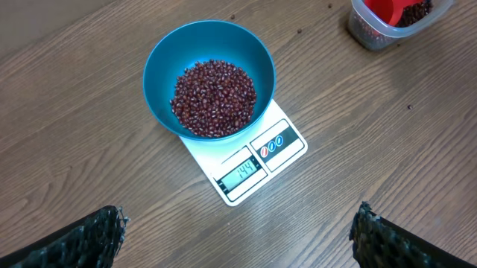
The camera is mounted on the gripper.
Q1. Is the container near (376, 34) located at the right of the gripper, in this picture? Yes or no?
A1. Yes.

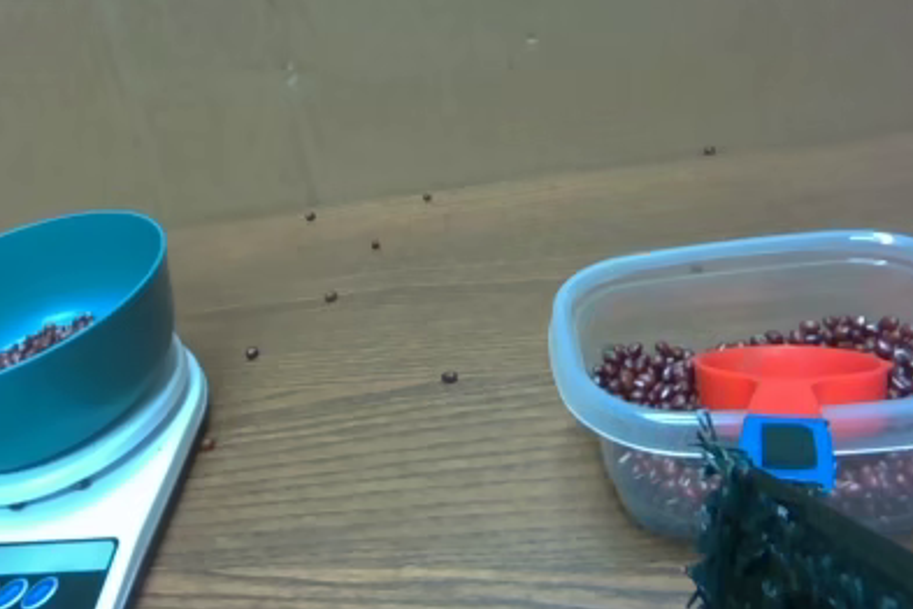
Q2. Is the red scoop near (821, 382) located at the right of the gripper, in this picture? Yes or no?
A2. Yes.

